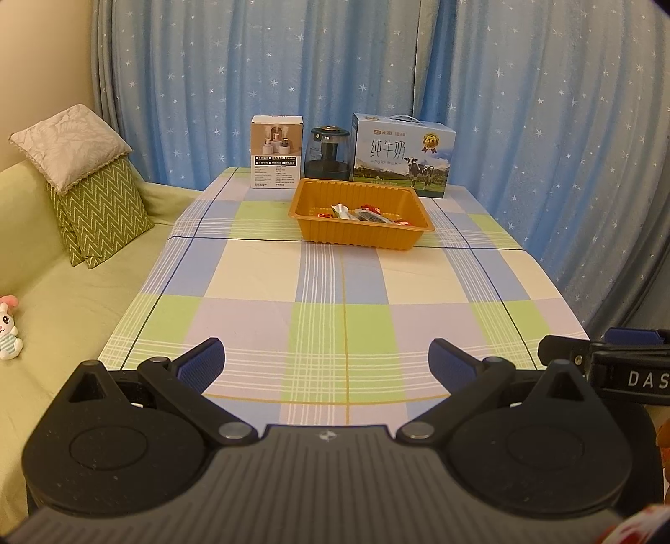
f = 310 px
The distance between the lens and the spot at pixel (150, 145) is 125.8 centimeters.
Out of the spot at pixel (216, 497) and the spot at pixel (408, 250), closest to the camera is the spot at pixel (216, 497).
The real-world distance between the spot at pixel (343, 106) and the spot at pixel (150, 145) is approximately 94.7 centimeters.
